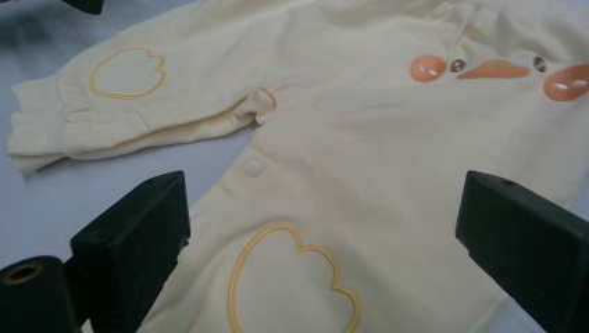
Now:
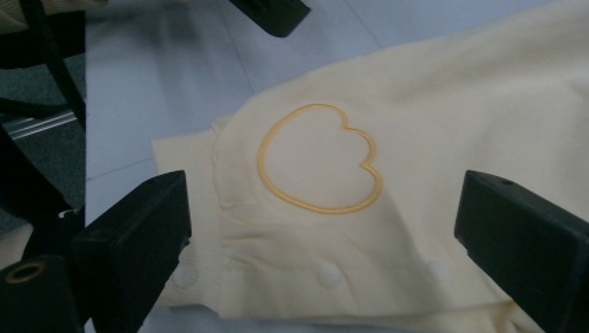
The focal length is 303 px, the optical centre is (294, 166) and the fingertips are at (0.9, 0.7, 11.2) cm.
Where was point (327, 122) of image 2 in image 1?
[137, 56]
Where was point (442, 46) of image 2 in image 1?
[208, 2]
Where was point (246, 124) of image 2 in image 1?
[81, 65]
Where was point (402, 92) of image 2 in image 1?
[185, 31]
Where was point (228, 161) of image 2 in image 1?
[65, 82]
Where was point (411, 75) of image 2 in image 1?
[190, 21]
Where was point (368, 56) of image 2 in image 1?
[160, 15]
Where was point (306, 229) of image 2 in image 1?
[119, 104]
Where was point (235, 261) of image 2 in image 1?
[70, 123]
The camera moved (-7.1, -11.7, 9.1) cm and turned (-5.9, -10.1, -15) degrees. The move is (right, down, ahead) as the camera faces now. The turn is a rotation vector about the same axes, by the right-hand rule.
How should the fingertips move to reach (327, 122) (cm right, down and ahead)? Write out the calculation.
Same point in image 1: (137, 56)
Lens distortion: small
Without the rotation = (137, 56) rotated by (5.9, 10.1, 15) degrees = (230, -2)
Disparity in y = -2 - 122 = -124 px
Pixels from centre = -2 - 166 = -168 px
Depth = (focal length * move down - pixels from centre * move ahead) / disparity = (303 * (-11.7) - (-168) * 9.1) / (-124) = (-3545.1 - (-1528.8)) / (-124) = -2016.3 / (-124) = 16.3 cm
Right of the camera = (x - centre x) * depth / focal length = (327 - 294) * 16.3 / 303 = 1.8 cm
Down from the camera = (y - centre y) * depth / focal length = (122 - 166) * 16.3 / 303 = -2.4 cm
Offset = (right, down, depth) - fingertips = (1.8, -2.4, 16.3) - (0.9, 0.7, 11.2) = (0.9, -3.1, 5.1) cm
Would closing now pinch that exact spot? no
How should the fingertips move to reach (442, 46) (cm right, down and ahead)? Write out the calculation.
Same point in image 1: (208, 2)
Lens distortion: small
Without the rotation = (208, 2) rotated by (5.9, 10.1, 15) degrees = (310, -47)
Disparity in x = 310 - 442 = -132 px
Pixels from centre = 310 - 294 = 16 px
Depth = (focal length * move right - pixels from centre * move ahead) / disparity = (303 * (-7.1) - 16 * 9.1) / (-132) = (-2151.3 - 145.6) / (-132) = -2296.9 / (-132) = 17.4 cm
Right of the camera = (x - centre x) * depth / focal length = (442 - 294) * 17.4 / 303 = 8.5 cm
Down from the camera = (y - centre y) * depth / focal length = (46 - 166) * 17.4 / 303 = -6.9 cm
Offset = (right, down, depth) - fingertips = (8.5, -6.9, 17.4) - (0.9, 0.7, 11.2) = (7.6, -7.6, 6.2) cm
Would closing now pinch that exact spot? no
